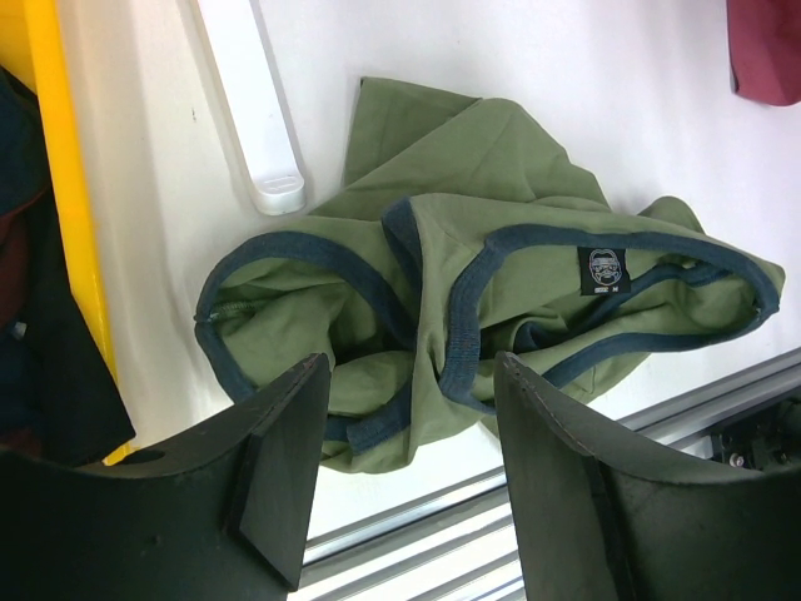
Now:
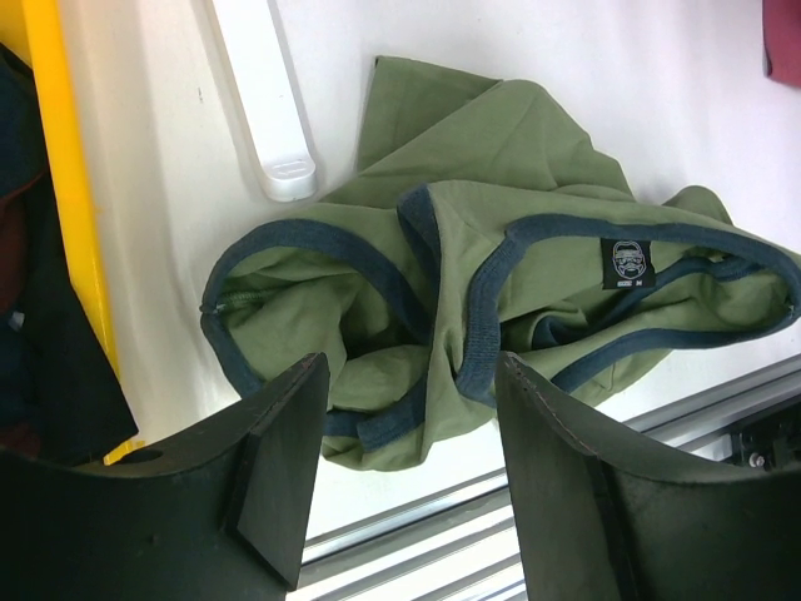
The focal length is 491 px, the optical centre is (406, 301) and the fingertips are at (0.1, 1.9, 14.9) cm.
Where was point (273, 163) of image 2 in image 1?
[264, 178]
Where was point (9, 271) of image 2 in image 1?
[12, 283]
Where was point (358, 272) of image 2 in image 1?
[345, 281]
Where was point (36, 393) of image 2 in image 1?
[38, 399]
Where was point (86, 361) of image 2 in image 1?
[87, 368]
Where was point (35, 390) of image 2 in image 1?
[37, 396]
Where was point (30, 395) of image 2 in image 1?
[32, 400]
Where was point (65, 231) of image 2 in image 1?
[66, 243]
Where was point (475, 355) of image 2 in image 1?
[456, 357]
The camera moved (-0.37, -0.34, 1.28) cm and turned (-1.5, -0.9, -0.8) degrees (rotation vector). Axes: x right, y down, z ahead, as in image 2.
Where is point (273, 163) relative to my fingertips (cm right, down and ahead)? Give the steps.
In image 1: (264, 178)
Lens distortion: small
Without the rotation = (264, 178) rotated by (1.5, 0.9, 0.8) degrees = (273, 163)
Parallax in x = 273 − 273 = 0 px, too small to triangulate
Depth by eye ≈ 26.6 cm
Right of the camera = (x − centre x) × depth / focal length = (273 − 406) × 26.6 / 491 = -7.2 cm
Down from the camera = (y − centre y) × depth / focal length = (163 − 301) × 26.6 / 491 = -7.5 cm
Offset = (right, down, depth) − fingertips = (-7.2, -7.5, 26.6) − (0.1, 1.9, 14.9) = (-7.3, -9.4, 11.7) cm
Between the fingers? no
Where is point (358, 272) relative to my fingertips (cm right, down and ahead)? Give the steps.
In image 1: (345, 281)
Lens distortion: small
Without the rotation = (345, 281) rotated by (1.5, 0.9, 0.8) degrees = (353, 267)
Parallax in x = 353 − 358 = -5 px, too small to triangulate
Depth by eye ≈ 26.1 cm
Right of the camera = (x − centre x) × depth / focal length = (358 − 406) × 26.1 / 491 = -2.6 cm
Down from the camera = (y − centre y) × depth / focal length = (272 − 301) × 26.1 / 491 = -1.5 cm
Offset = (right, down, depth) − fingertips = (-2.6, -1.5, 26.1) − (0.1, 1.9, 14.9) = (-2.7, -3.4, 11.2) cm
Between the fingers? no
